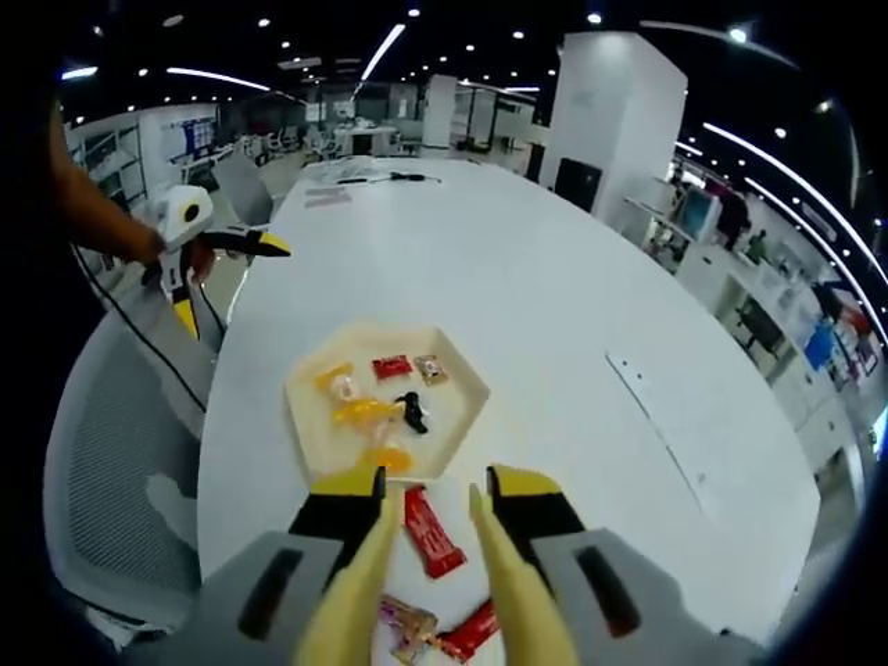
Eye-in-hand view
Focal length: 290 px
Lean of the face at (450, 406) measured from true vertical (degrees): 87
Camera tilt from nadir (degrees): 48
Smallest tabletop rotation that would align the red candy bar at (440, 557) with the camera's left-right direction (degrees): 60
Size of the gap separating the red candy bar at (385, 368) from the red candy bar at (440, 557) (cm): 13.3
